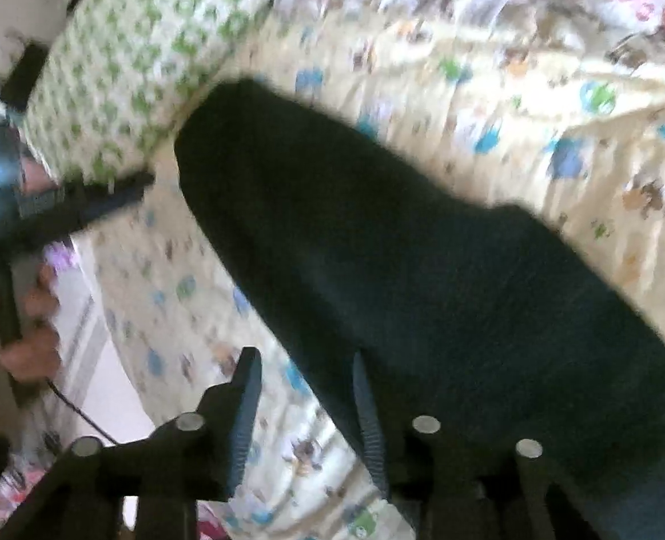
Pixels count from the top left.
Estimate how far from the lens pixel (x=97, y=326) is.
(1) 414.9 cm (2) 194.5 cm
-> 2
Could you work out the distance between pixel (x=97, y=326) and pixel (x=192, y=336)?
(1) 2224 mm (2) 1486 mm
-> 1
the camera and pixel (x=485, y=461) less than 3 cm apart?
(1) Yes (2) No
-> 2
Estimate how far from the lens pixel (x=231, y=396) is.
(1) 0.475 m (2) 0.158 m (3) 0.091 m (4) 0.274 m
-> 3
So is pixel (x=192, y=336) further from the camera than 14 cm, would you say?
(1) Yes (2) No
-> 1
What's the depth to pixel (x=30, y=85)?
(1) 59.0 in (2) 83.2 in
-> 1
